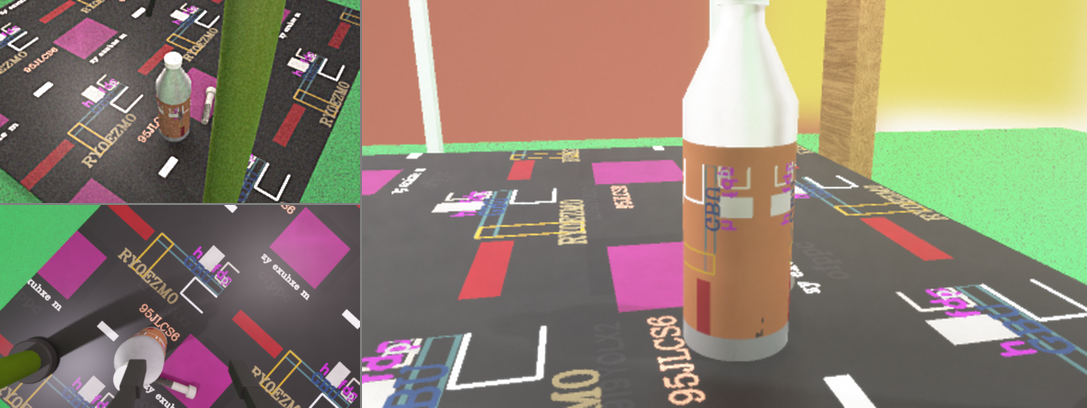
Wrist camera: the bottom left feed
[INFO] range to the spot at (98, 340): 42.1 centimeters
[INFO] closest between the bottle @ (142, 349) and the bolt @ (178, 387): the bottle
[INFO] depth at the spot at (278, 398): 43.4 centimeters
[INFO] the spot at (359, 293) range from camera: 44.3 centimeters
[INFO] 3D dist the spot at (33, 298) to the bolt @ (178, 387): 36.1 centimeters
